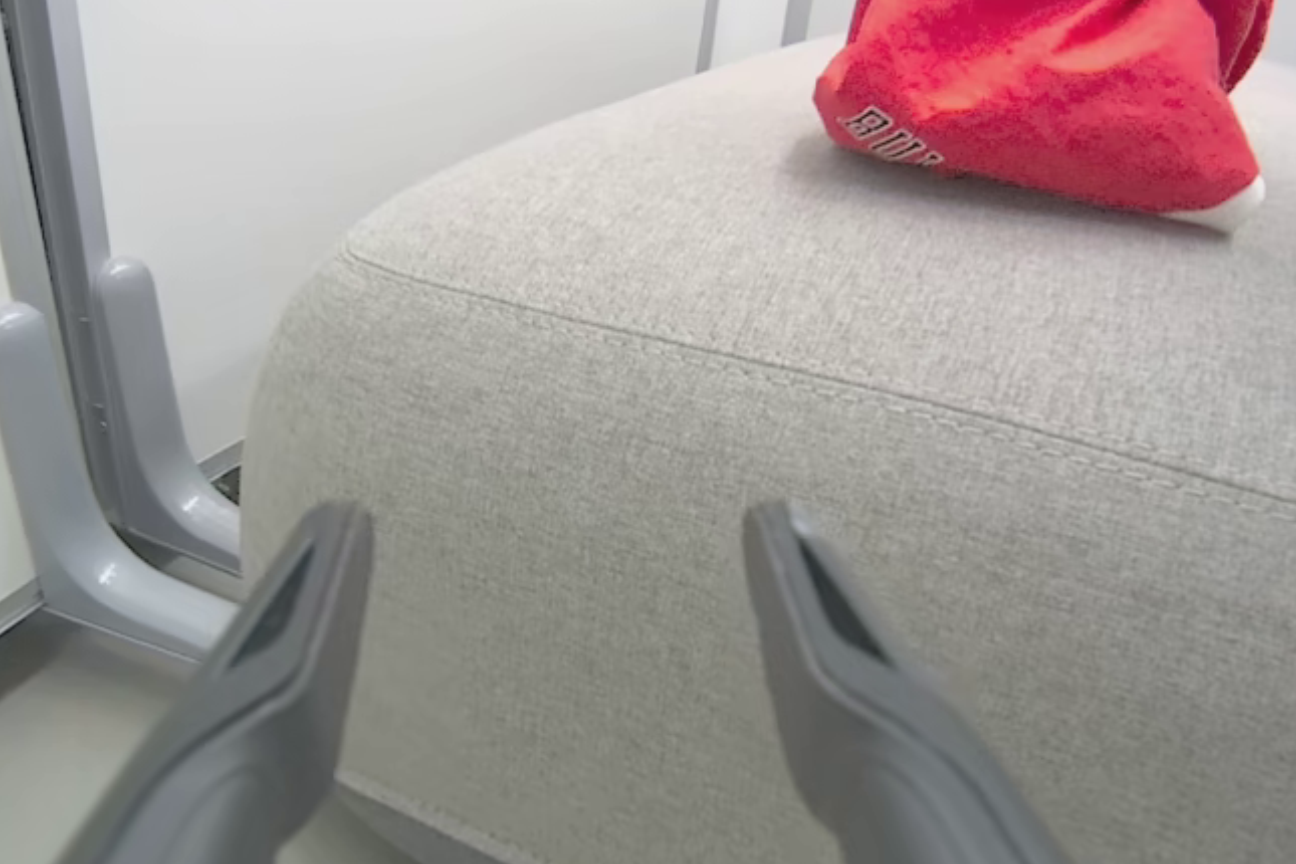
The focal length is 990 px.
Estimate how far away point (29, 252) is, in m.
0.513
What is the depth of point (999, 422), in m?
0.262
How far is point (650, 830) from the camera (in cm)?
33.9
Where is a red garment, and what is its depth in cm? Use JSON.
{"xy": [1059, 21], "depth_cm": 31.7}
